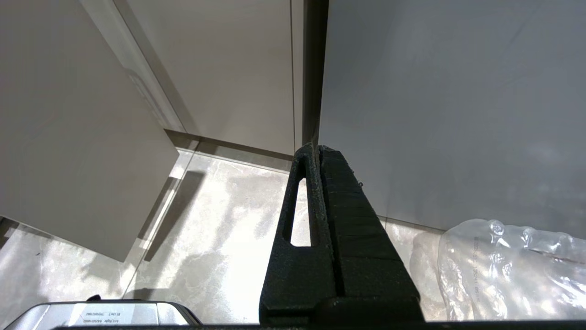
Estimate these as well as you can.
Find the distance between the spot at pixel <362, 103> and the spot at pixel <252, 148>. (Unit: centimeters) 45.6 centimeters
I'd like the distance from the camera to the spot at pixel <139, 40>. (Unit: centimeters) 53.0 centimeters
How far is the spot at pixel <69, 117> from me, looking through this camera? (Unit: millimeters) 436 millimeters
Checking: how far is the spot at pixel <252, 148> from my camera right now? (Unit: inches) 32.4 inches
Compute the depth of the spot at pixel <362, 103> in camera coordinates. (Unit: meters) 0.424 meters
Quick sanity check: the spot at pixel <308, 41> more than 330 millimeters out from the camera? Yes
